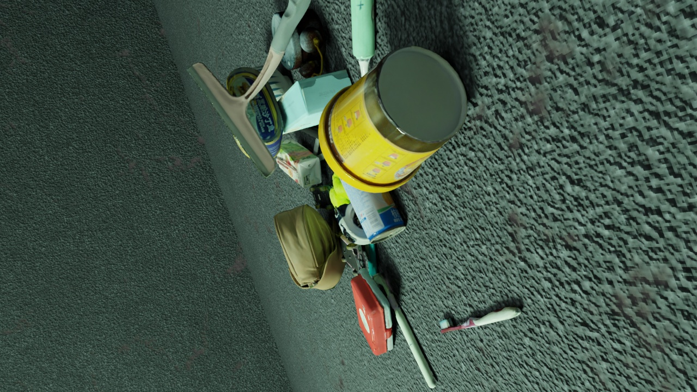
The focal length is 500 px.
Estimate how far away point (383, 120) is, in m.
0.426
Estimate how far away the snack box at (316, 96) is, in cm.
74.3
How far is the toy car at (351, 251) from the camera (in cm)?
83.9
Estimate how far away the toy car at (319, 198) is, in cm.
89.2
